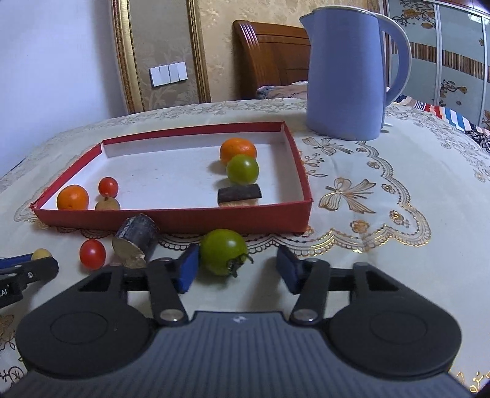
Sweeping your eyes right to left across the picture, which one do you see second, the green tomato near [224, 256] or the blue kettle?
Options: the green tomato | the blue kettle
the green tomato
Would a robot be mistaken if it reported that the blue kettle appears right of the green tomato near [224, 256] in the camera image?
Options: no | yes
no
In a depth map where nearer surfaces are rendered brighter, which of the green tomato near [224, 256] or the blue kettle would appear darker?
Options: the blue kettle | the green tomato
the blue kettle
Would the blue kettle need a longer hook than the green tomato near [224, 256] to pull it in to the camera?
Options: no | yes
yes
